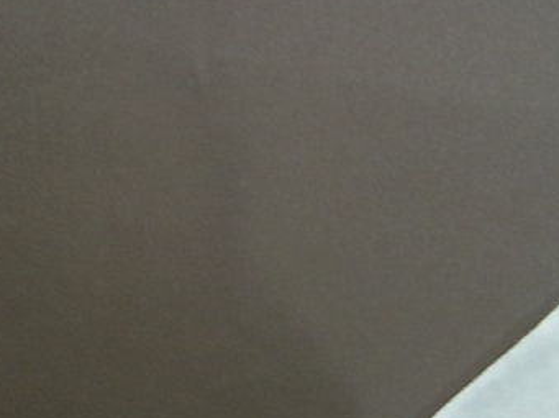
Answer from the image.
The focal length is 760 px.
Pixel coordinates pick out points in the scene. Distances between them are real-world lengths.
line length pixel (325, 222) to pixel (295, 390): 3.6 cm
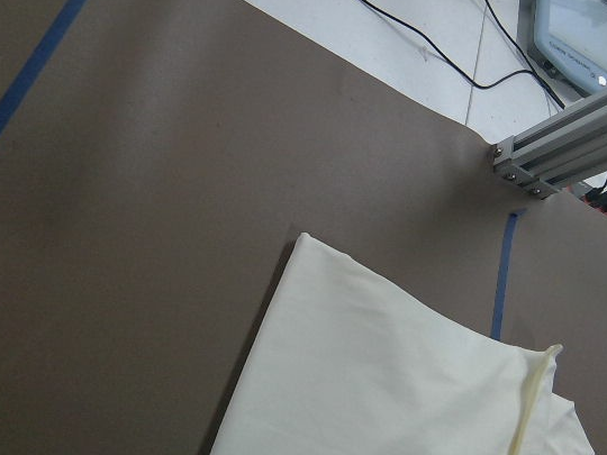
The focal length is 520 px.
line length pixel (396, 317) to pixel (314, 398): 9.0 cm
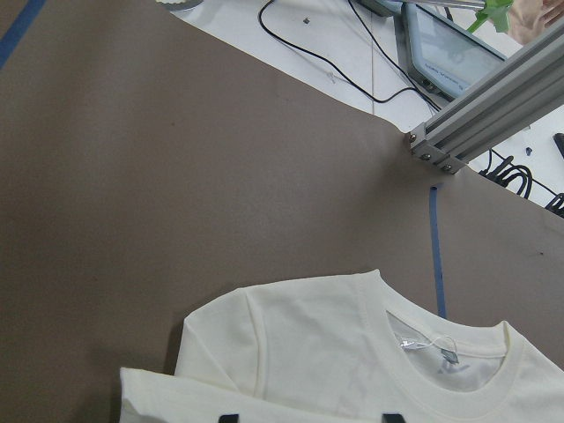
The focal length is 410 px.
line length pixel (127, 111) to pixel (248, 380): 20.9 cm
